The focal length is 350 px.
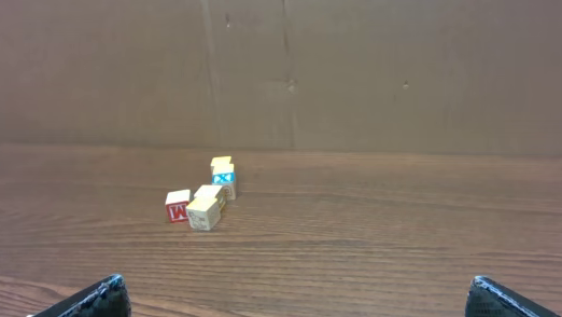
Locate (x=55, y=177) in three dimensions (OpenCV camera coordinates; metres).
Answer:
(-0.406, 0.034, 0.642)

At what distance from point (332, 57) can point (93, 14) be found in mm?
455

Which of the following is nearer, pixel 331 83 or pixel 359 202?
pixel 359 202

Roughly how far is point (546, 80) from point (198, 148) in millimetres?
607

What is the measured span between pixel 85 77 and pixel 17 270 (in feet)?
1.462

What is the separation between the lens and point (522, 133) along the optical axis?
0.541 m

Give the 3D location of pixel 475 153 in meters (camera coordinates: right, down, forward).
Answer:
(0.328, -0.008, 0.574)

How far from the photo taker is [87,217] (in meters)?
0.504

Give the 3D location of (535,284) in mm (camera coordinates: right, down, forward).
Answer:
(241, 119, 315)

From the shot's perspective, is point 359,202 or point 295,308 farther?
point 359,202

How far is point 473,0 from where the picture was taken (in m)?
0.489

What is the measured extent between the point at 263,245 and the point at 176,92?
400 millimetres

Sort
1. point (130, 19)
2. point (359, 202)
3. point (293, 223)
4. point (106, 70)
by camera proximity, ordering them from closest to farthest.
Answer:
1. point (293, 223)
2. point (359, 202)
3. point (130, 19)
4. point (106, 70)

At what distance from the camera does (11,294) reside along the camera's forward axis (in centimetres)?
37.2

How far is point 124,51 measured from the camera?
67.8 cm

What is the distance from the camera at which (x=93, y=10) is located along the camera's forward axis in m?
0.663

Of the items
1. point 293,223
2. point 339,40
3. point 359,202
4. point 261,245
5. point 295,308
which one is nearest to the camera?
point 295,308

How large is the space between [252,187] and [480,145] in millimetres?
383

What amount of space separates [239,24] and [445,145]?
40.3cm

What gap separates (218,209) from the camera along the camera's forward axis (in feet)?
1.507

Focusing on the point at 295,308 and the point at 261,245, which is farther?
the point at 261,245

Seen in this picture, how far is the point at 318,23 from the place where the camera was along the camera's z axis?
0.559 metres

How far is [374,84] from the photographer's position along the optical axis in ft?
1.884
